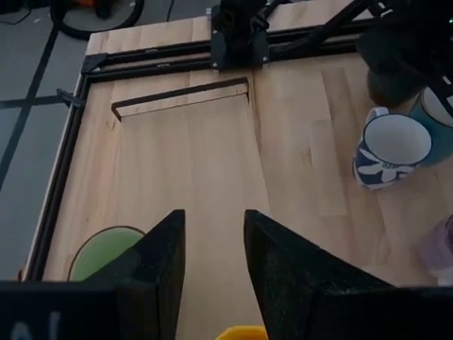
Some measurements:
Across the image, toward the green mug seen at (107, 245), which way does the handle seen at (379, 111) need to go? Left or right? left
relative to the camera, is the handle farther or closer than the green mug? farther
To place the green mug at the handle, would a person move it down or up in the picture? up
